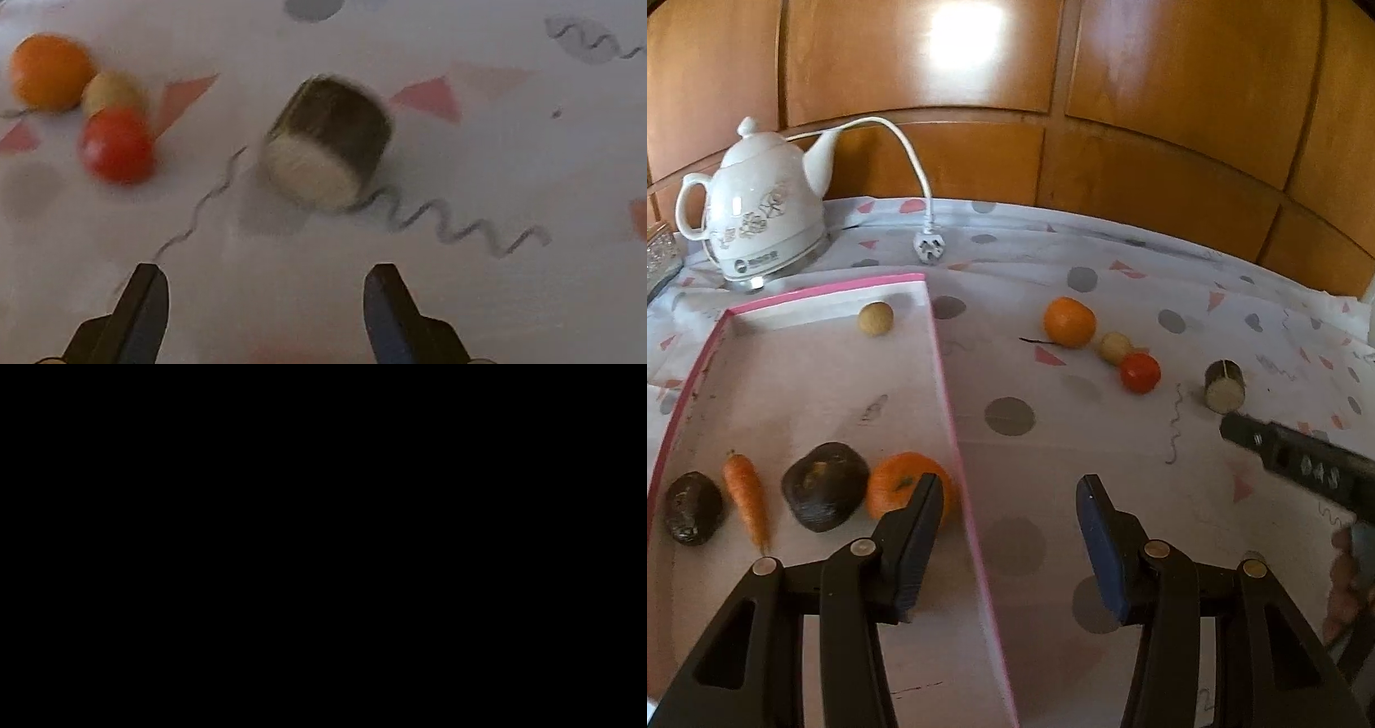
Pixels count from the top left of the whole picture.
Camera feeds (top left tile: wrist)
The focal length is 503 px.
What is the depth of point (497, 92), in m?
0.173
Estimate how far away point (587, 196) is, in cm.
13.7
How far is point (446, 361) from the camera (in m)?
0.078
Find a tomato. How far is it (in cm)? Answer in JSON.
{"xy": [118, 146], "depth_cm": 17.4}
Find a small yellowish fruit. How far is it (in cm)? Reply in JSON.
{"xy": [114, 95], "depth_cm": 19.5}
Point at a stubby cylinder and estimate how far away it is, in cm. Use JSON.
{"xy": [329, 148], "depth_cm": 14.2}
